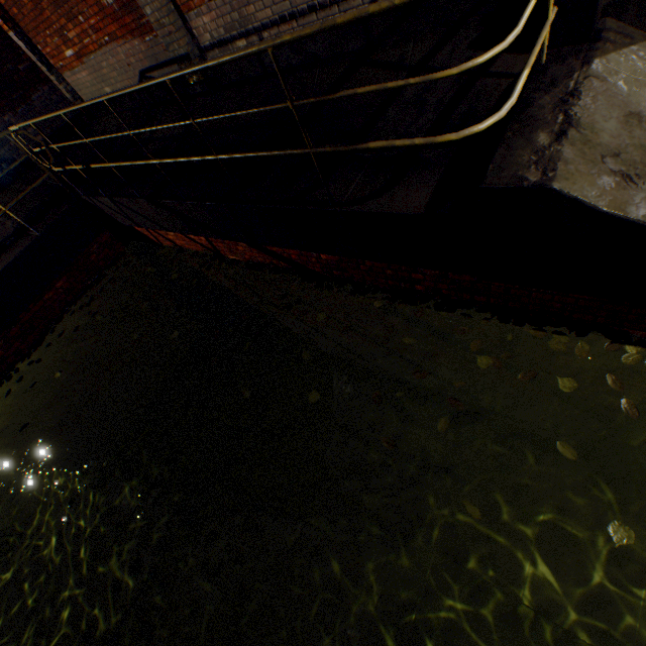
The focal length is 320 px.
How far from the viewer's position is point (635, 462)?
4.52 m

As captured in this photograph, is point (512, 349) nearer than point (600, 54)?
No

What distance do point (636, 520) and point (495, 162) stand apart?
217 inches

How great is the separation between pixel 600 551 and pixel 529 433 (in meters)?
1.74

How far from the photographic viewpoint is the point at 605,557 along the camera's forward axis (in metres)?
4.60

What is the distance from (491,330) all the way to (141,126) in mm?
7454

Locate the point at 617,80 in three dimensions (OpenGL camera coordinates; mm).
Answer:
(2192, 1808, -2406)

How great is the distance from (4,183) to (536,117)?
9.78m

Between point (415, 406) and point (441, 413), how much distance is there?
50cm

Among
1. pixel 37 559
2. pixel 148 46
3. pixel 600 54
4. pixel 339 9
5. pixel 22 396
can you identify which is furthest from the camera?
pixel 37 559

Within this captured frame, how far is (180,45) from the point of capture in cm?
494

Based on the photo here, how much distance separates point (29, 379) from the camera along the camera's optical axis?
21.1 ft

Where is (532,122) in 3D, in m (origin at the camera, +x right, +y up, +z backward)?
(1.51, 1.45, -2.33)

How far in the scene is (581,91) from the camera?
2320mm

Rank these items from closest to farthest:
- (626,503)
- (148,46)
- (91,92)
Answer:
(626,503)
(148,46)
(91,92)

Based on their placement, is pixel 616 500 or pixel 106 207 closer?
pixel 616 500

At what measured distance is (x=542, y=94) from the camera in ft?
8.08

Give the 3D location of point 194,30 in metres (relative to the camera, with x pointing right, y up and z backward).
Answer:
(-1.92, 4.37, -4.83)

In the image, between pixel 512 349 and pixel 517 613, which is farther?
pixel 517 613

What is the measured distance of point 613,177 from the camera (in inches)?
80.2

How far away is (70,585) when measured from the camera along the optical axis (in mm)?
7492

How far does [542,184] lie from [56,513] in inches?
488

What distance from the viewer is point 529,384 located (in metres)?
4.22
